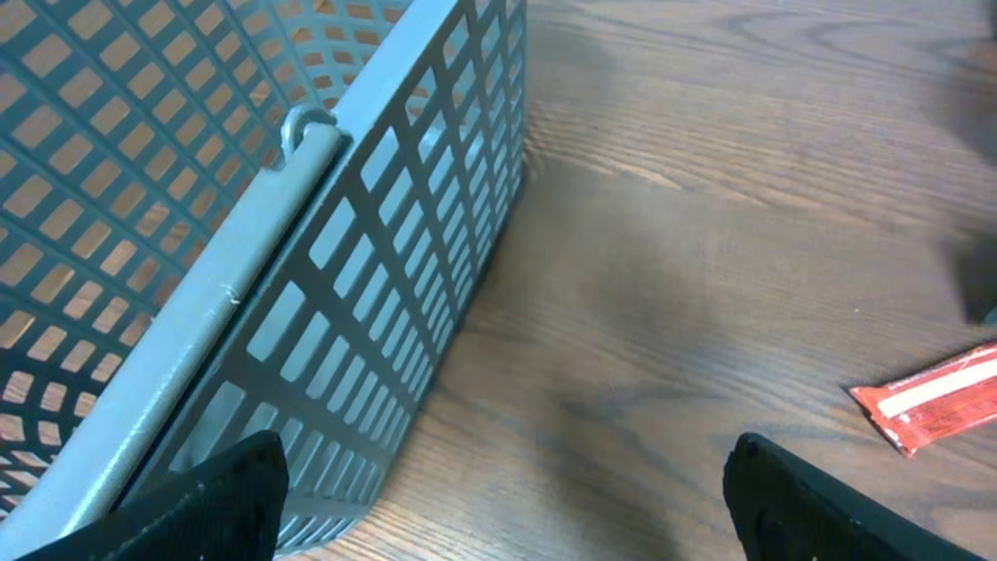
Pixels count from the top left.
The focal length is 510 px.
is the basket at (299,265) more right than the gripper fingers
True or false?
False.
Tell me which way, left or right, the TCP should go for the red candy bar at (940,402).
Right.
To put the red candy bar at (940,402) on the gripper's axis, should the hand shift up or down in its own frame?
Down.
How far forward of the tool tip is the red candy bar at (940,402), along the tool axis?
About 201 mm.
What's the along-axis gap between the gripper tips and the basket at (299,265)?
About 58 mm.
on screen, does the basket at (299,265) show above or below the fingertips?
Above.
